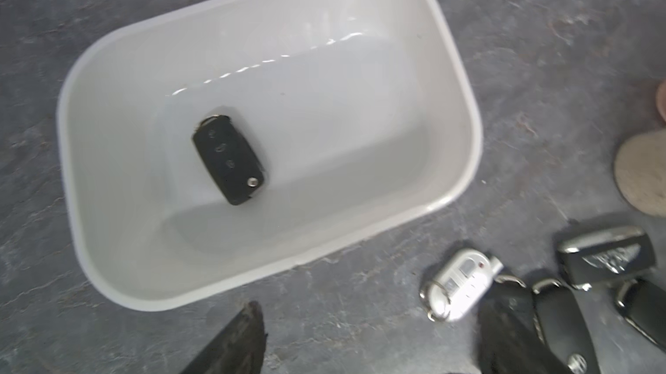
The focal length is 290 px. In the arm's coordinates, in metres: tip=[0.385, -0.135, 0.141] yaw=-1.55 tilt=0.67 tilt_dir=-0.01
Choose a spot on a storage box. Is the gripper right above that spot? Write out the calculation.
Storage box: at (105, 200)
Spot straight below the gripper: (367, 253)
Error right in the picture ≈ -0.169 m
Error up in the picture ≈ 0.037 m
Picture right, in the arm's axes = (cos(yaw), sin(yaw)) = (cos(-1.55), sin(-1.55)) = (0.021, -1.000)
Picture up, in the arm's axes = (-sin(yaw), cos(yaw)) = (1.000, 0.021)
Move = error right × picture right + error up × picture up = -0.169 × (0.021, -1.000) + 0.037 × (1.000, 0.021) = (0.033, 0.170) m
Target = tip + move = (0.385, -0.135) + (0.033, 0.170) = (0.418, 0.035) m
Length of the move = √(0.033² + 0.170²) = 0.173 m
Lined up (within 0.02 m)? 0.173 ≥ 0.02, so no
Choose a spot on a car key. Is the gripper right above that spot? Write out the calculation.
Car key: at (229, 159)
Spot straight below the gripper: (367, 253)
Error right in the picture ≈ -0.105 m
Error up in the picture ≈ 0.066 m
Picture right, in the arm's axes = (cos(yaw), sin(yaw)) = (cos(-1.55), sin(-1.55)) = (0.021, -1.000)
Picture up, in the arm's axes = (-sin(yaw), cos(yaw)) = (1.000, 0.021)
Move = error right × picture right + error up × picture up = -0.105 × (0.021, -1.000) + 0.066 × (1.000, 0.021) = (0.064, 0.106) m
Target = tip + move = (0.385, -0.135) + (0.064, 0.106) = (0.449, -0.029) m
Length of the move = √(0.064² + 0.106²) = 0.124 m
Lined up (within 0.02 m)? 0.124 ≥ 0.02, so no
